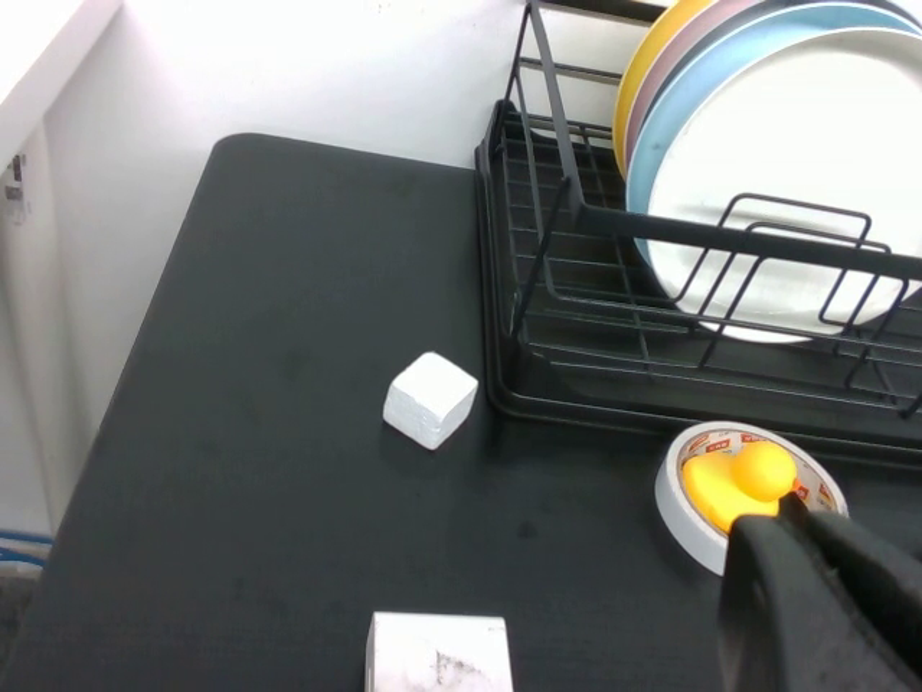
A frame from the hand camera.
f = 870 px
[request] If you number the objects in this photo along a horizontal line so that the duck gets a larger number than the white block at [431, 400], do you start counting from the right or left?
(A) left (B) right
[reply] (A) left
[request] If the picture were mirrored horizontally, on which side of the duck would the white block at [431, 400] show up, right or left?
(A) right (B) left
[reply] (A) right
